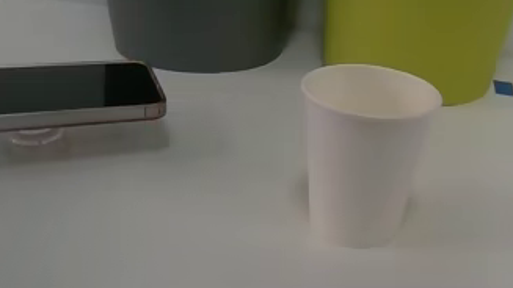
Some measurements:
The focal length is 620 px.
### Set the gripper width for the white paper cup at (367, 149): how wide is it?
2.3 inches

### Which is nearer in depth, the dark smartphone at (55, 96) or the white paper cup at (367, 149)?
the white paper cup

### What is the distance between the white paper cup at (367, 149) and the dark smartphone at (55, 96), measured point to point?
8.1 inches

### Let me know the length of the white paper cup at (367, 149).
3.9 inches

